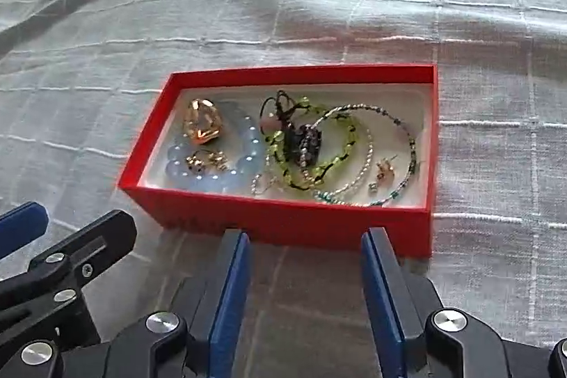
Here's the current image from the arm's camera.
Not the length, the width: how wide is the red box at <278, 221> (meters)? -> The red box at <278, 221>: about 0.107 meters.
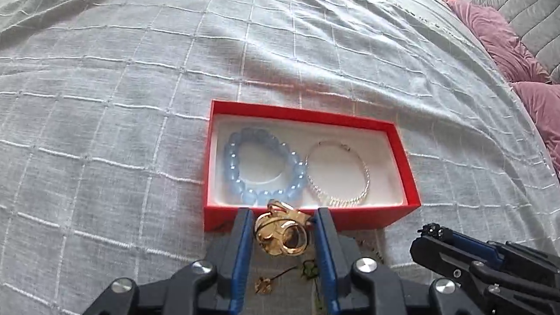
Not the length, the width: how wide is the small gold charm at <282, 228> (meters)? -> The small gold charm at <282, 228>: about 0.026 meters.
